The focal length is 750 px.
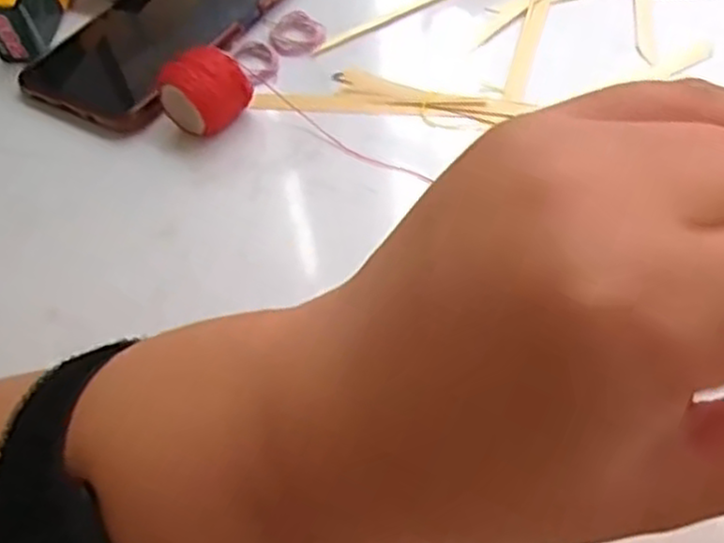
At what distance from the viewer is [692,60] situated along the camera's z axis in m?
0.375

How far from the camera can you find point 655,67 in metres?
0.370

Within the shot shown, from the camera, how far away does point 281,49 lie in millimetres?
405

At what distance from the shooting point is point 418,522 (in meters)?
0.144

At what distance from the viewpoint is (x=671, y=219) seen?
102mm

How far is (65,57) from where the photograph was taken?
43.0 cm

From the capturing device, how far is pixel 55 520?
17.0cm

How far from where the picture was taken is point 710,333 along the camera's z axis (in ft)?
0.312

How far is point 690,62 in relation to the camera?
373mm
